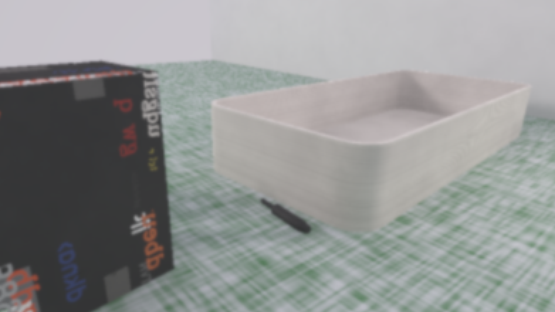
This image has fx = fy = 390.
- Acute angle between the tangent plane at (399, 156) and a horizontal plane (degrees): 90
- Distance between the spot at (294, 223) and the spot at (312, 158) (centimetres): 4.7
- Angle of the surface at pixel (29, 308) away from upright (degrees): 0
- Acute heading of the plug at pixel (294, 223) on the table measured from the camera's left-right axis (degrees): 53
